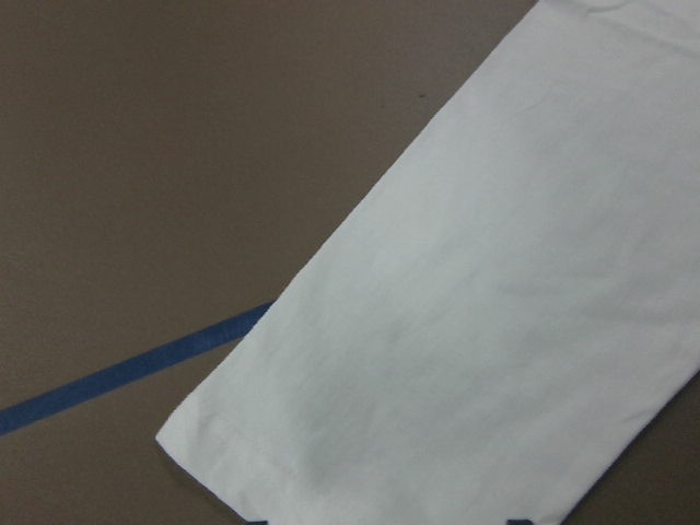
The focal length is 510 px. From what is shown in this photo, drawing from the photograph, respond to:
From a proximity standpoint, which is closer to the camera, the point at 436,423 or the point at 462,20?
the point at 436,423

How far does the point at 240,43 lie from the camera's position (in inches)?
11.11

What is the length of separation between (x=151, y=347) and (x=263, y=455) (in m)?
0.065

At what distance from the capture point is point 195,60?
0.278 meters

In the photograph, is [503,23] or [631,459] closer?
[631,459]

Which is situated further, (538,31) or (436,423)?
(538,31)

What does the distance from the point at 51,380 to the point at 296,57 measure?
0.197 meters

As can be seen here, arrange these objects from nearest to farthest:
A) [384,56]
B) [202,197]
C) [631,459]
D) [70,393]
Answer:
[631,459], [70,393], [202,197], [384,56]

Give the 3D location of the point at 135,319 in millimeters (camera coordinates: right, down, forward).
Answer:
(-91, 23, 215)

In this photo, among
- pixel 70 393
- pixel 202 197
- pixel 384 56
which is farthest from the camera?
pixel 384 56

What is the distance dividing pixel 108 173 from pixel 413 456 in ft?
0.632

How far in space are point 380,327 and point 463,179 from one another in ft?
0.268

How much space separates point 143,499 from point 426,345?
0.393 ft

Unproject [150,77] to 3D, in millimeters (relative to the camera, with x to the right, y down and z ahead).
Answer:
(-108, -102, 275)

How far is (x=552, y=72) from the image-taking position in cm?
26.0

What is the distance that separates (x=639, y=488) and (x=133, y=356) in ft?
0.649

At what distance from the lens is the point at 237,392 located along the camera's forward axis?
0.200 m

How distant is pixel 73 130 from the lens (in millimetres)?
261

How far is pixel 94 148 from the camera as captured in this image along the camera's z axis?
25.6 cm

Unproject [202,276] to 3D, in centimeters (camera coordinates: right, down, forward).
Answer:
(-6.5, 0.5, 22.2)

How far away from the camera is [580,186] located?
0.758 feet

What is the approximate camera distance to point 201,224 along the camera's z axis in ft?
0.766

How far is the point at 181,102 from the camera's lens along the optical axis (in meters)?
0.266
